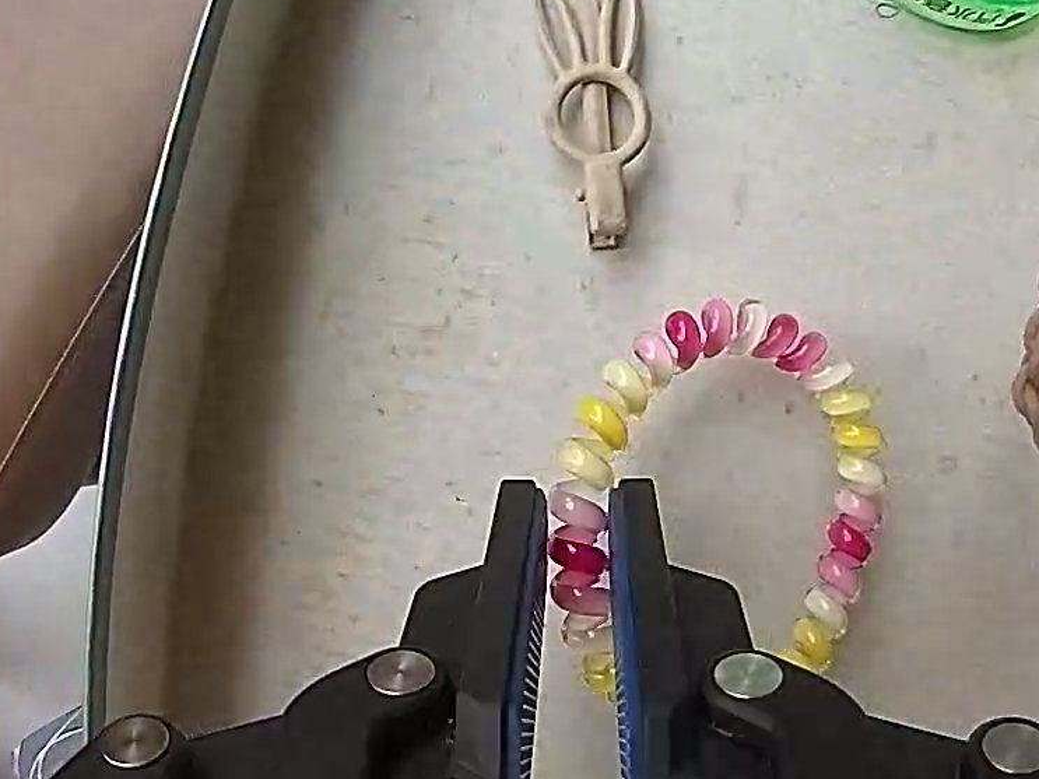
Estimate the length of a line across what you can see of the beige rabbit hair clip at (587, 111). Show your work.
Real size: about 1.9 cm
Endpoints: (546, 115), (649, 106)
Size in the image = sqrt((649 - 546)^2 + (115 - 106)^2) = 103 px
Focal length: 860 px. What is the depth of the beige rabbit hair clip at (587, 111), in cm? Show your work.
Distance from the camera = focal length * real size / size in the image = 860 * 1.9 / 103 = 15.9 cm
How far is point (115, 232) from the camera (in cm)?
26.8
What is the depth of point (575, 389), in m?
0.155
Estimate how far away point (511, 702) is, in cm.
7.8
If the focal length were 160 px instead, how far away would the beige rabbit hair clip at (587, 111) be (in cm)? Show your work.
Distance from the camera = focal length * real size / size in the image = 160 * 1.9 / 103 = 3.0 cm
